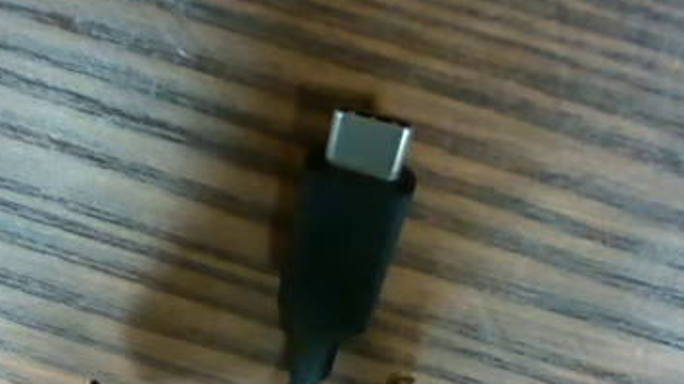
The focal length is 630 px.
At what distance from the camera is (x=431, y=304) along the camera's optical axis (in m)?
0.084

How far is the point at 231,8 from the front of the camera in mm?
63

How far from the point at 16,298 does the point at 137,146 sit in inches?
1.48

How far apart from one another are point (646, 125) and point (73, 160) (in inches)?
2.55

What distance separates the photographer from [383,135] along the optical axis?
6.7cm

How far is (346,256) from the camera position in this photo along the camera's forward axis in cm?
7.4

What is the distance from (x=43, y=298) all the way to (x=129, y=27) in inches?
1.88

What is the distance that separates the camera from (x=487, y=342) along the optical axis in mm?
88

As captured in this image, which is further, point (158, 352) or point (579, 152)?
point (158, 352)

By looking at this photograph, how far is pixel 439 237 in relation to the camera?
7.8cm

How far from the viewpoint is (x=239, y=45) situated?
0.066 meters

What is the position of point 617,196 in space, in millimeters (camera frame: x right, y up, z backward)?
(30, -1, -74)

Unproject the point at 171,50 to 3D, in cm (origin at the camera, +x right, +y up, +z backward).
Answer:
(-1.9, 1.6, -6.6)

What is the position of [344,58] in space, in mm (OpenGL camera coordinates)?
(0, 14, -66)

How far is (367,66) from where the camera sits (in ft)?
0.218

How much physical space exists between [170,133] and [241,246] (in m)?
0.018

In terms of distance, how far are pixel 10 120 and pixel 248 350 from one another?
47 millimetres

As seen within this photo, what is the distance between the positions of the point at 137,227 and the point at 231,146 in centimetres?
1.9

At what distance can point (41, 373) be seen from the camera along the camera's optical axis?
0.327 ft

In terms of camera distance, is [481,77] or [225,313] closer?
[481,77]
